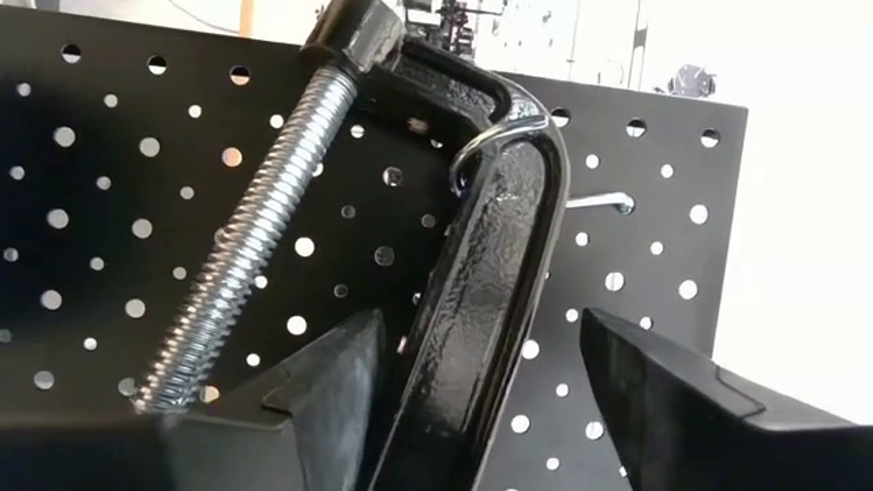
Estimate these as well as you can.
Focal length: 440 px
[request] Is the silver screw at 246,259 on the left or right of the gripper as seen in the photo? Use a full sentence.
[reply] For alignment with the silver screw at 246,259, the direction of travel is left.
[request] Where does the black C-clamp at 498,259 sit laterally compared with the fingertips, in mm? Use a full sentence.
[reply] Compared with the fingertips, the black C-clamp at 498,259 sits off to the side by 4mm to the right.
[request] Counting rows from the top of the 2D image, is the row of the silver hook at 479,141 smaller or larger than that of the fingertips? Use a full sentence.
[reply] The row number is smaller for the silver hook at 479,141.
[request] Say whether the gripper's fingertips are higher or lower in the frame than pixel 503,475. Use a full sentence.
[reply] In the frame, the gripper's fingertips appear higher than pixel 503,475.
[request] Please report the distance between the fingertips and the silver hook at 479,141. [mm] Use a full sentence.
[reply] The straight-line distance between the gripper tips and the silver hook at 479,141 is 47mm.
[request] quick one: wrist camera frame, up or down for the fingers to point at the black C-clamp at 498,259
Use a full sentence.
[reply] Judging by the wrist camera, the tool tip reaches alignment with the black C-clamp at 498,259 by moving up.
